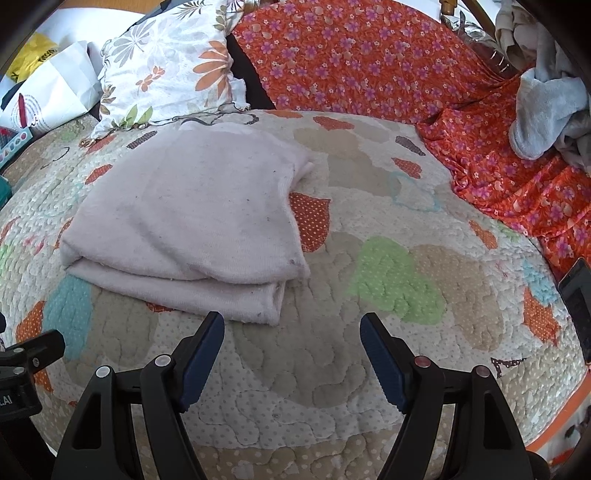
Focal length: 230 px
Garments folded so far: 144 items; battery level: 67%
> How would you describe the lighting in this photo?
Bright and fairly even
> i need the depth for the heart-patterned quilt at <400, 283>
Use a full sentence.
The camera depth at the heart-patterned quilt at <400, 283> is 17.3 centimeters.
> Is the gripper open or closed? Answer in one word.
Open
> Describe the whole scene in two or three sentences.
A folded pale pink cloth lies on a patchwork quilt covered in colourful shapes. Behind it are a white pillow with a leaf and flower print and a red floral fabric, with more bunched cloth at the right. Black gripper jaws reach in from the bottom of the view.
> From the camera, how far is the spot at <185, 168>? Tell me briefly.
The spot at <185, 168> sits 17.5 centimeters from the camera.
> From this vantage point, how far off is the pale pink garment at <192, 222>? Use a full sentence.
The pale pink garment at <192, 222> lies at roughly 14.6 centimeters from the camera.
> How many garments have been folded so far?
So far, 144 items have been folded.
